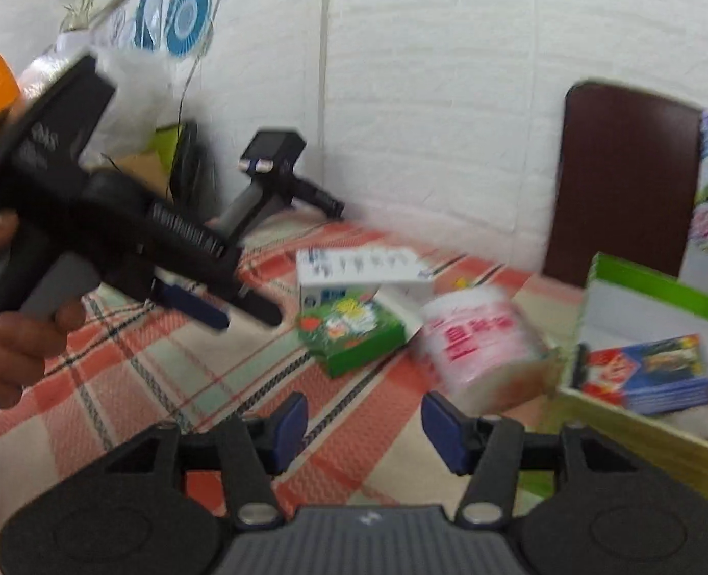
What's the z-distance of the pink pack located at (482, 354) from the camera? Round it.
21 cm
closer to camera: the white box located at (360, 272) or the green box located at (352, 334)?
The green box
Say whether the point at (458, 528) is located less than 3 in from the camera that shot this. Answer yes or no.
Yes
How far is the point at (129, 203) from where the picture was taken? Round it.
14 cm
